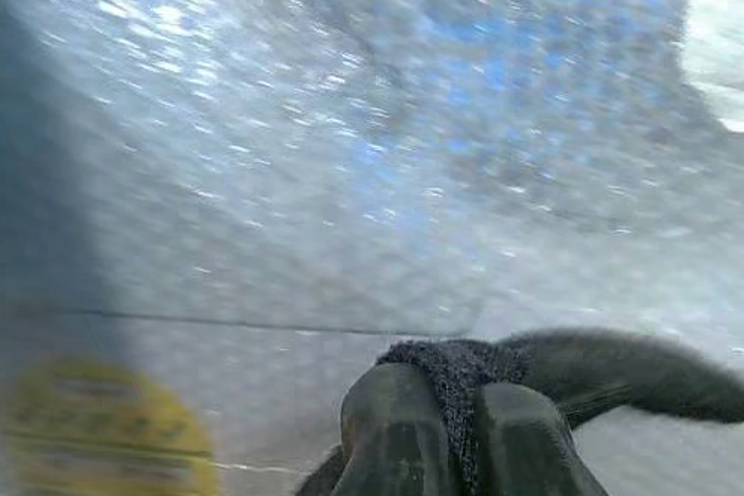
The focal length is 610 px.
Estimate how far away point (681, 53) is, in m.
0.17
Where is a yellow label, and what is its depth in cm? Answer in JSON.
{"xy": [105, 433], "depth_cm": 21.8}
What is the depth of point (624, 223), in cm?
19.2
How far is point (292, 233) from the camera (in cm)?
18.7
